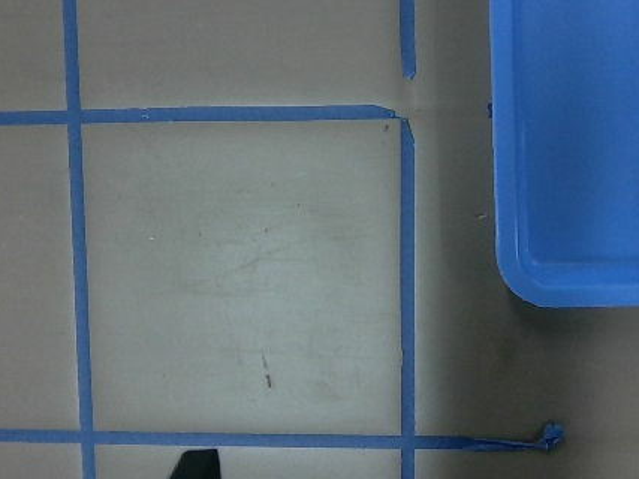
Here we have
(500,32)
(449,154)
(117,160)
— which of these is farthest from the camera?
(117,160)

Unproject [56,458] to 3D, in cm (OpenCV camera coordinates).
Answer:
(-19.8, 16.5, 55.3)

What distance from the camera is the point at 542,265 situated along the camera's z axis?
1.558ft

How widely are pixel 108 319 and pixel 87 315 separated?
0.016m

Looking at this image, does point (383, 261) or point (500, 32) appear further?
point (383, 261)

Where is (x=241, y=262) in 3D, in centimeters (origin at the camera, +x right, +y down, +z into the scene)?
(-5.6, 1.7, 51.1)

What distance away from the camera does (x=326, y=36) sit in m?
0.480

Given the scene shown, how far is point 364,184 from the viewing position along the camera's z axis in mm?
490

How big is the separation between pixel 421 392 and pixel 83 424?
25.5cm

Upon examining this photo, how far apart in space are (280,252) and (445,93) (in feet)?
0.534

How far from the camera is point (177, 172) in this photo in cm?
50.9

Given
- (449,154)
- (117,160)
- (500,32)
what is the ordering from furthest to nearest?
(117,160) > (449,154) > (500,32)

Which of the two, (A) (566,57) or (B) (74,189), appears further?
(B) (74,189)

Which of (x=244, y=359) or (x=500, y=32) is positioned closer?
(x=500, y=32)

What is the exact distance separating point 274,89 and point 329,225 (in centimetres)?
10.4

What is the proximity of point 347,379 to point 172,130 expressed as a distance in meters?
0.219

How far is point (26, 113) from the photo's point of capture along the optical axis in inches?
20.47

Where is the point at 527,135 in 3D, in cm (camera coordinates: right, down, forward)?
(14.3, -7.2, 46.6)

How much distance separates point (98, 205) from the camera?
1.710ft

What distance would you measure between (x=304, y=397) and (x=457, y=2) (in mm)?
302

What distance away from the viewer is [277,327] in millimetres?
513

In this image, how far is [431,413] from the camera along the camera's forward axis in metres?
0.504

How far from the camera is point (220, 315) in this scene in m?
0.518
